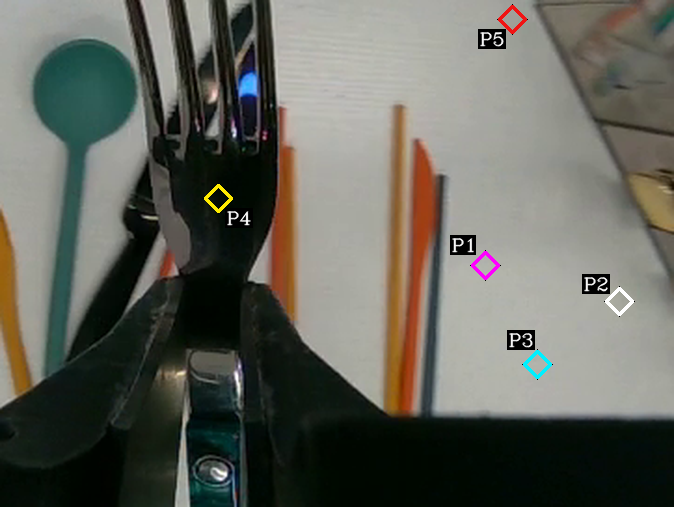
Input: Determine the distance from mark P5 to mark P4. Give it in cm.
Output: 28.4
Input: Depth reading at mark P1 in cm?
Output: 40.9
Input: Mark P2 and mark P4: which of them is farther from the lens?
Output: mark P2
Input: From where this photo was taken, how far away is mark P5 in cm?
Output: 37.1
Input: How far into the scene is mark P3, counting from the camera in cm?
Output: 44.7
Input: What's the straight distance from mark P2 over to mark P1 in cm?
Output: 10.5
